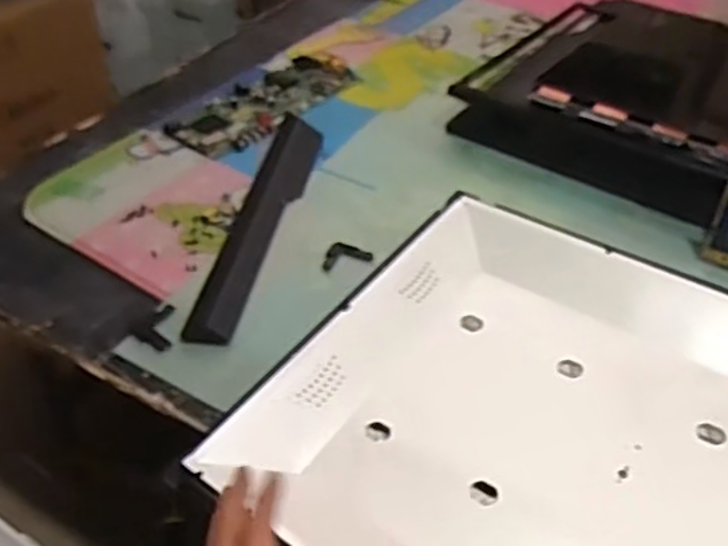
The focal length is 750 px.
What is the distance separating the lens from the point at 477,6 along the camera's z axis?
124.1 centimetres

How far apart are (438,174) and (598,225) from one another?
18.9 centimetres

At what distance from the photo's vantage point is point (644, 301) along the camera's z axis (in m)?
0.67

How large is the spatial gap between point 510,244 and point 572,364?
0.457ft

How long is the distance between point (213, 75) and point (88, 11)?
1.016ft

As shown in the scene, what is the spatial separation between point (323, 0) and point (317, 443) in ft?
2.88

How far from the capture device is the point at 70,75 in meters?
1.21

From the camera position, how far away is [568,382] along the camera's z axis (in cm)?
63.8

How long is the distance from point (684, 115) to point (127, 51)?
4.596 ft

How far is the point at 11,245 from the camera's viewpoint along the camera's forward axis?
0.77 metres

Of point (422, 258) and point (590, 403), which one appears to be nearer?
point (590, 403)

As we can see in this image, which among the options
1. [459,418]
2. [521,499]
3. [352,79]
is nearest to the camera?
[521,499]

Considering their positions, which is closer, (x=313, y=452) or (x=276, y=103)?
(x=313, y=452)

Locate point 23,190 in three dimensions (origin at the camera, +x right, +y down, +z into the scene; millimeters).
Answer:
(-385, -93, 828)

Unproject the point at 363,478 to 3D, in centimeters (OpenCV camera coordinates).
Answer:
(-0.1, 15.5, 56.5)

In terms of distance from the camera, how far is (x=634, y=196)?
0.85 meters

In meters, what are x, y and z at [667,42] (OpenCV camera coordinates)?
(0.736, -0.562, 1.867)

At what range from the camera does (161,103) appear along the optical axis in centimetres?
100.2

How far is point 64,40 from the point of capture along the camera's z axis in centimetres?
116.9

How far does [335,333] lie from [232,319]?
0.11 metres

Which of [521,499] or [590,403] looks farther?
[590,403]

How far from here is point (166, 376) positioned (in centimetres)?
64.9

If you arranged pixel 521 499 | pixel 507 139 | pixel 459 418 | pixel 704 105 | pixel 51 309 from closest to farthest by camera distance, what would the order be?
pixel 521 499 < pixel 459 418 < pixel 51 309 < pixel 507 139 < pixel 704 105
